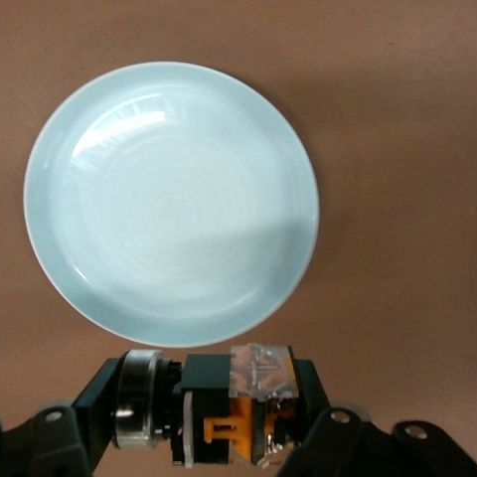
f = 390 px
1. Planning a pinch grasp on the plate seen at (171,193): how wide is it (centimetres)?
It's about 18.3 cm across.
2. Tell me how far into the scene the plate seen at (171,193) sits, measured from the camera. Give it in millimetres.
Depth: 253 mm.
